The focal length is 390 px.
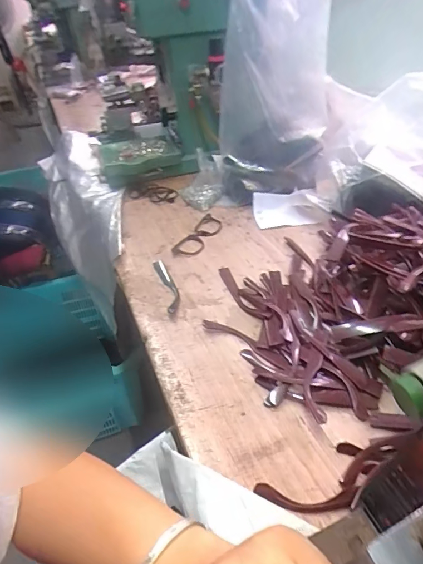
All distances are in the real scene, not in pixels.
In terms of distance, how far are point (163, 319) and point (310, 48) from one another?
0.67 m

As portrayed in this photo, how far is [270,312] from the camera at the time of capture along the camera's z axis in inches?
22.62

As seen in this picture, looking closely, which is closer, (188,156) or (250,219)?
(250,219)

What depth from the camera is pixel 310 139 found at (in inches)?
30.76

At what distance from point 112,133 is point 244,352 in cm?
85.7

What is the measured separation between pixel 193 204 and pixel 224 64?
302 mm

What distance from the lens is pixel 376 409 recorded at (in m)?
0.46

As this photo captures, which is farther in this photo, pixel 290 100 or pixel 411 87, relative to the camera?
pixel 290 100

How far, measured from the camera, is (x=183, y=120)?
0.98 meters

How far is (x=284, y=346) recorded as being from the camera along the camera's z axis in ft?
1.72

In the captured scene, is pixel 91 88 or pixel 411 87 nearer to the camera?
pixel 411 87

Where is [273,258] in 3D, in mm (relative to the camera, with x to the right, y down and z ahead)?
(112, -42, 705)

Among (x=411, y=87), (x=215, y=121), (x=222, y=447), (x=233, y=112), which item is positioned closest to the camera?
(x=222, y=447)

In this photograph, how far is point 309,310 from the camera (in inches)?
23.38

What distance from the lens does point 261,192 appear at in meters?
0.83

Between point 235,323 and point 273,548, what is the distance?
41.0 centimetres

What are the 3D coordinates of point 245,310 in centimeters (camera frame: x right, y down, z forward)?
(5.3, 4.4, 59.9)

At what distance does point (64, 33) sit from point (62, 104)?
2.661ft

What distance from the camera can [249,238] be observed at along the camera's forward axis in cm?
75.7

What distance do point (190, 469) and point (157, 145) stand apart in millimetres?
825

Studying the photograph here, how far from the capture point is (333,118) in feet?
3.07

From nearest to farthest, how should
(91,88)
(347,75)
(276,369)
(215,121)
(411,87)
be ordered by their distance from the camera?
(276,369)
(411,87)
(215,121)
(347,75)
(91,88)

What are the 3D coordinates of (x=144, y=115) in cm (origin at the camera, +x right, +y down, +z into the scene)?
(-23.1, -57.2, 133.6)
